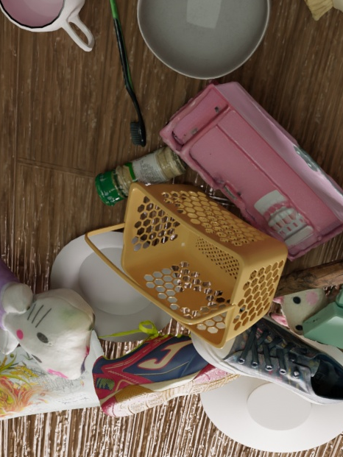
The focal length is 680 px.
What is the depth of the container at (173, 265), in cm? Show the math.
Endpoints: (127, 198), (268, 309)
True size ≈ 20.1 cm
Apparent size = √((268 − 127)² + (309 − 198)²) = 179 px
Depth = focal length × true size ÷ apparent size = 680 × 20.1 ÷ 179 = 76.4 cm
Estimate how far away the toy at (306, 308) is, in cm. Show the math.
Endpoints: (324, 289), (290, 329)
True size ≈ 6.8 cm
Apparent size = √((324 − 290)² + (329 − 289)²) = 52 px
Depth = focal length × true size ÷ apparent size = 680 × 6.8 ÷ 52 = 88.9 cm
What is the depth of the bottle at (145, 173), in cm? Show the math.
Endpoints: (97, 194), (180, 158)
True size ≈ 10.8 cm
Apparent size = √((180 − 97)² + (194 − 158)²) = 90 px
Depth = focal length × true size ÷ apparent size = 680 × 10.8 ÷ 90 = 81.6 cm
